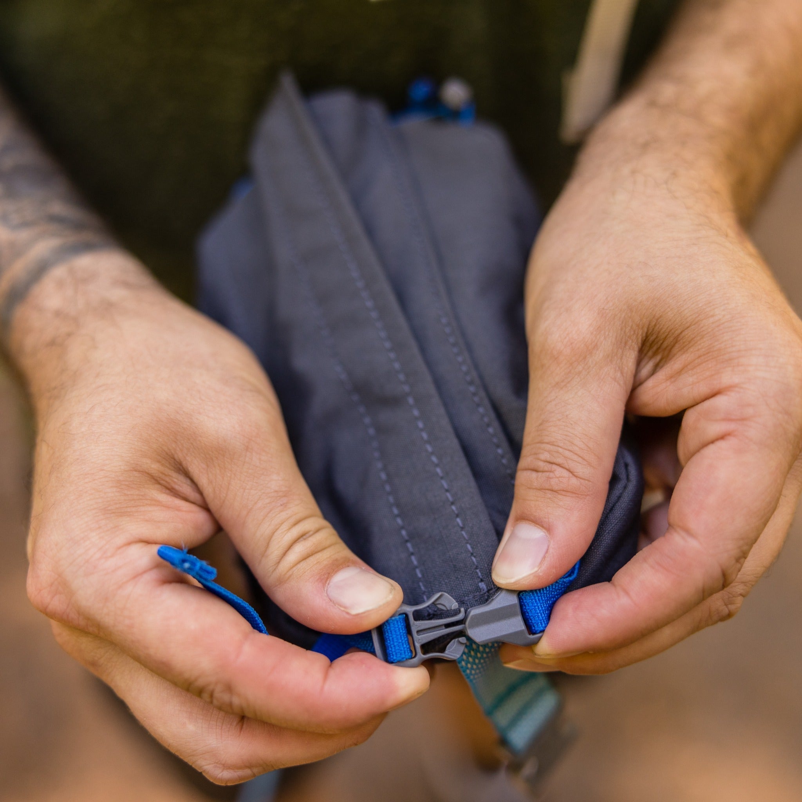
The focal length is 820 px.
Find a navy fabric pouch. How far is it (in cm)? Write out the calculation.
Position in the image: (395, 336)
Opposite edges: (287, 75), (483, 600)
Size in pixels = √((483 − 287)² + (600 − 75)²) = 560 px
Actual size ≈ 18.0 cm
Distance from the camera = focal length × actual size / size in pixels = 820 × 18.0 / 560 = 26.4 cm
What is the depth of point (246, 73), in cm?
33.7
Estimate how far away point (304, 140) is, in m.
0.29
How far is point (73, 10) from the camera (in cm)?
31.9
